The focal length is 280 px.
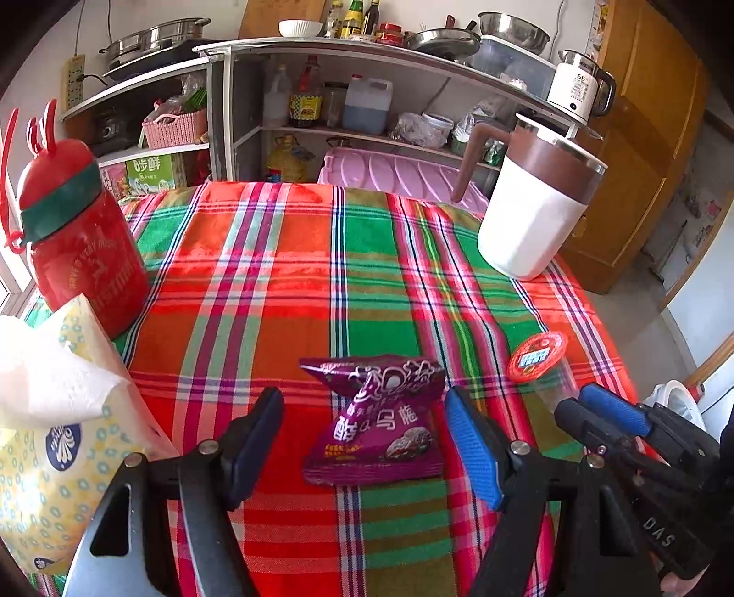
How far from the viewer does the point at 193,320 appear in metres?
0.150

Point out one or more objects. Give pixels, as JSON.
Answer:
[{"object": "yellow-dotted tissue pack", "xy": [50, 441]}]

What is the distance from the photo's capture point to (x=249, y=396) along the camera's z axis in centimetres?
12.9

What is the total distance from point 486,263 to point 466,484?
0.623ft

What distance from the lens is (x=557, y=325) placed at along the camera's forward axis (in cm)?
19.9

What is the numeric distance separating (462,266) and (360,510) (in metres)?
0.196

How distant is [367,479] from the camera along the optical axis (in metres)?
0.105

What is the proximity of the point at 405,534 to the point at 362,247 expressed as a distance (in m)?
0.193

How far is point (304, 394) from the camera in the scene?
135mm

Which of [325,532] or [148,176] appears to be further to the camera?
[148,176]

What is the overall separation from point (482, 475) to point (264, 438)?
7.2 cm

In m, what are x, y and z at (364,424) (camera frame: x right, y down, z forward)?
(0.001, 0.041, 0.102)

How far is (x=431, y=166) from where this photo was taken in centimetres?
91.1

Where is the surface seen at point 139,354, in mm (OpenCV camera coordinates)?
(-134, 23, 129)

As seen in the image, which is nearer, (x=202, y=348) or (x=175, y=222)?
(x=202, y=348)

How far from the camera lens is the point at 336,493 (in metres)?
0.106

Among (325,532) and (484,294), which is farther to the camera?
(484,294)

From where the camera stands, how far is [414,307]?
185mm
